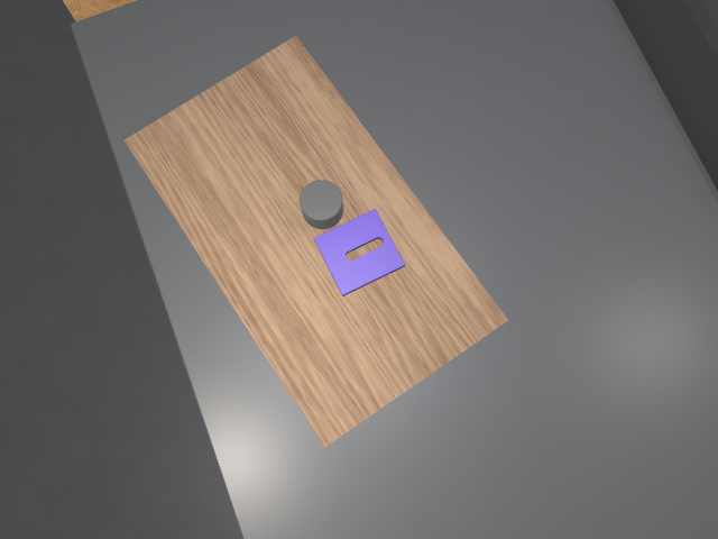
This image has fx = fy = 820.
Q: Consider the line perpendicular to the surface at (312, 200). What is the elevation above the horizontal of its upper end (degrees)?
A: 90 degrees
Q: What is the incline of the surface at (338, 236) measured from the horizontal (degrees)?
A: 0 degrees
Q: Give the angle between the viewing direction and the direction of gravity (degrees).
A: 15 degrees
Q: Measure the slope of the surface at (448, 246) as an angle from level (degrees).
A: 1 degree
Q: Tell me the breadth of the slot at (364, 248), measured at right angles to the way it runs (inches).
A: 0.6 in
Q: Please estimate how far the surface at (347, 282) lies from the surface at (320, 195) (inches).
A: 4.7 in
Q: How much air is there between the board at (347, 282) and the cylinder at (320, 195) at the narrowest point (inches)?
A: 0.2 in
